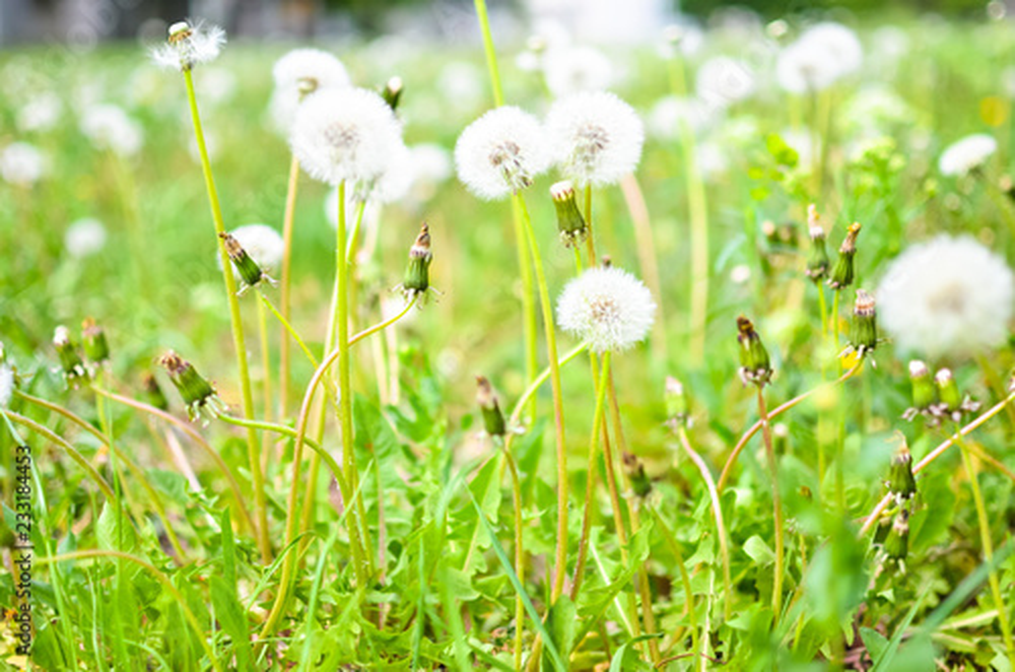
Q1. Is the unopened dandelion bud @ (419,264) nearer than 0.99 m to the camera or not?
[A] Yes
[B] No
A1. A

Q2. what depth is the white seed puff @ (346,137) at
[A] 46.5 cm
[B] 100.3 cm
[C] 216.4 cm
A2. A

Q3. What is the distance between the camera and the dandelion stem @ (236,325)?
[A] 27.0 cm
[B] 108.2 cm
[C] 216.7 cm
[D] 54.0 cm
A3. D

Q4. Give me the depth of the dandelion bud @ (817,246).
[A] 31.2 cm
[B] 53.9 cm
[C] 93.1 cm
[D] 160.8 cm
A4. B

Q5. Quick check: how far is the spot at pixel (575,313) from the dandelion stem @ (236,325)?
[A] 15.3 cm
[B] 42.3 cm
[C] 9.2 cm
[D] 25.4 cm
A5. A

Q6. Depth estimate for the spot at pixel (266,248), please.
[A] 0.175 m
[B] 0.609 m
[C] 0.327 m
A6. B

